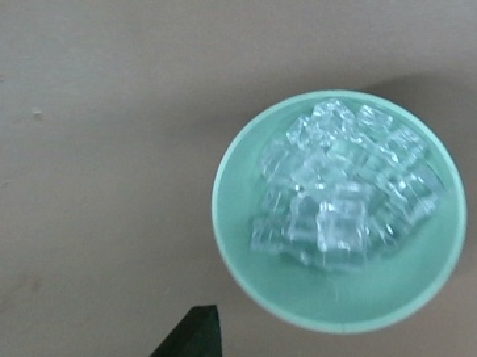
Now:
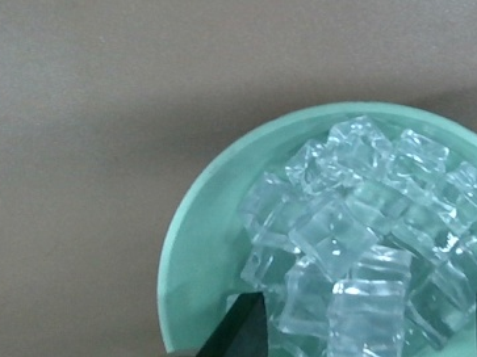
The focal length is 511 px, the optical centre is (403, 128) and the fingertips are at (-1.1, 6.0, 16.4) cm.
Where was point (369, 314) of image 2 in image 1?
[341, 220]
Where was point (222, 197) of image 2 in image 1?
[247, 154]
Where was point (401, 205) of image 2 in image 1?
[363, 155]
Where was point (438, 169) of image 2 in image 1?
[384, 131]
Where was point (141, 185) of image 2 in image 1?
[190, 151]
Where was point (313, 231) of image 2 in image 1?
[305, 173]
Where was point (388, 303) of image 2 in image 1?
[353, 213]
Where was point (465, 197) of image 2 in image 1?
[402, 149]
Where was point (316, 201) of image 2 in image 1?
[306, 154]
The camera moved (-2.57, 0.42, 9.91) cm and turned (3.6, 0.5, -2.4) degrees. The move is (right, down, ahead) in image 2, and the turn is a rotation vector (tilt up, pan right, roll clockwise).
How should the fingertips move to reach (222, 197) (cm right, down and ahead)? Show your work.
In image 1: (247, 154)
Lens distortion: small
With the camera's turn undone = (247, 154) rotated by (-3.6, -0.5, 2.4) degrees = (240, 180)
Parallax in x = 240 - 222 = 18 px
Pixels from centre = 240 - 403 = -163 px
Depth = (focal length × move right - pixels from centre × move ahead) / parallax = (511 × (-2.57) - (-163) × 9.91) / 18 = (-1313.27 - (-1615.33)) / 18 = 302.06 / 18 = 16.8 cm
Right of the camera = (x - centre x) × depth / focal length = (222 - 403) × 16.8 / 511 = -6.0 cm
Down from the camera = (y - centre y) × depth / focal length = (197 - 128) × 16.8 / 511 = 2.3 cm
Offset = (right, down, depth) - fingertips = (-6.0, 2.3, 16.8) - (-1.1, 6.0, 16.4) = (-4.9, -3.7, 0.4) cm
Between the fingers? no
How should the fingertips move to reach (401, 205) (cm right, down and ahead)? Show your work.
In image 1: (363, 155)
Lens distortion: small
With the camera's turn undone = (363, 155) rotated by (-3.6, -0.5, 2.4) degrees = (357, 186)
Parallax in x = 357 - 401 = -44 px
Pixels from centre = 357 - 403 = -46 px
Depth = (focal length × move right - pixels from centre × move ahead) / parallax = (511 × (-2.57) - (-46) × 9.91) / (-44) = (-1313.27 - (-455.86)) / (-44) = -857.41 / (-44) = 19.5 cm
Right of the camera = (x - centre x) × depth / focal length = (401 - 403) × 19.5 / 511 = -0.1 cm
Down from the camera = (y - centre y) × depth / focal length = (205 - 128) × 19.5 / 511 = 2.9 cm
Offset = (right, down, depth) - fingertips = (-0.1, 2.9, 19.5) - (-1.1, 6.0, 16.4) = (1.0, -3.1, 3.1) cm
Between the fingers? no
